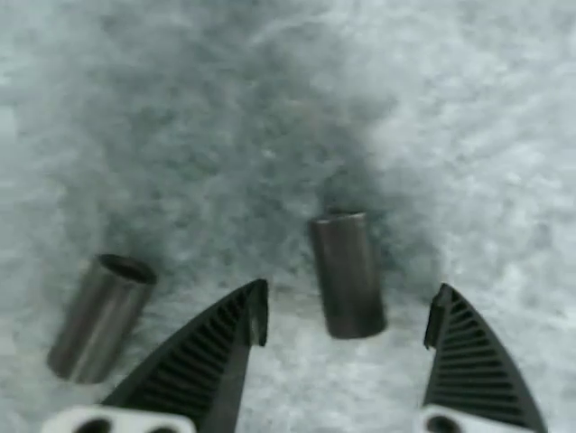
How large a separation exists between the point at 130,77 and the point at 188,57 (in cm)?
1.9

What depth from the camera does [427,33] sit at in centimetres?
12.2

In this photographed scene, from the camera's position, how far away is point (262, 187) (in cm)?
12.6

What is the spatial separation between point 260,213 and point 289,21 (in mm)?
59

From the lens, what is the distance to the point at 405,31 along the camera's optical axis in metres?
0.122

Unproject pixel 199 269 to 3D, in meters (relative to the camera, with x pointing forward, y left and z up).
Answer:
(0.129, 0.028, -0.017)

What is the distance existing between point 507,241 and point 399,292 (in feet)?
0.118

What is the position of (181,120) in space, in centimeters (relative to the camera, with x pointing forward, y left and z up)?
(12.7, 3.3, 3.0)

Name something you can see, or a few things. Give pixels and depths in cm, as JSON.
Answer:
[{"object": "sleeve", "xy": [349, 275], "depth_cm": 11.7}]

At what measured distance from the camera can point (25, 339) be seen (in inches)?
5.26

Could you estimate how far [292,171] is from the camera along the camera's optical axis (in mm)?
126

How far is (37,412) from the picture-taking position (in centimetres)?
13.4

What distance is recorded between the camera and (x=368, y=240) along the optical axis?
0.393 ft

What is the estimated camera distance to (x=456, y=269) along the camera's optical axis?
0.406 feet

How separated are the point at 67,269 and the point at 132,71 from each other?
6.6 centimetres
